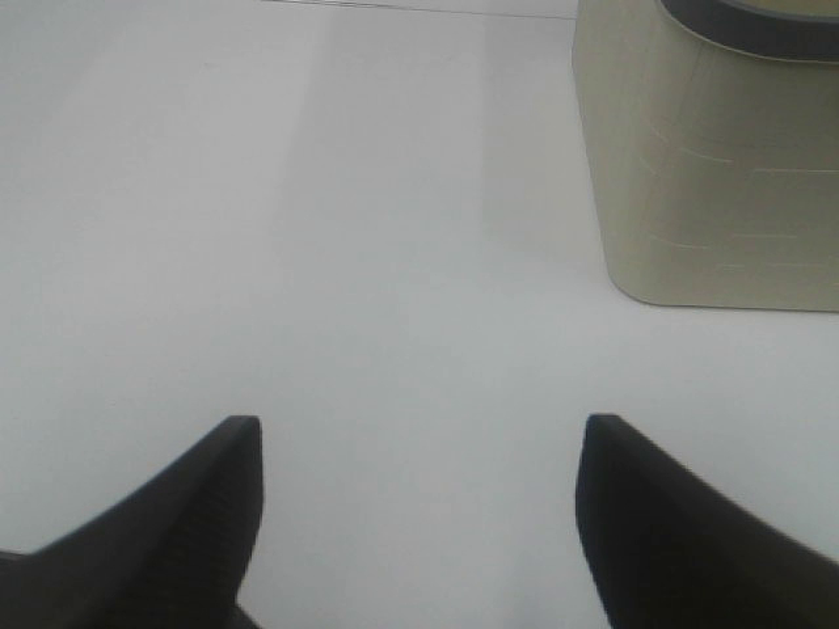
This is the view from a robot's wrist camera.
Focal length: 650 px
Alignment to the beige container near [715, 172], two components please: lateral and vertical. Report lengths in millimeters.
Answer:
157 right, 9 up
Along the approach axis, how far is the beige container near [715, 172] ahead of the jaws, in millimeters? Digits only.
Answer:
235
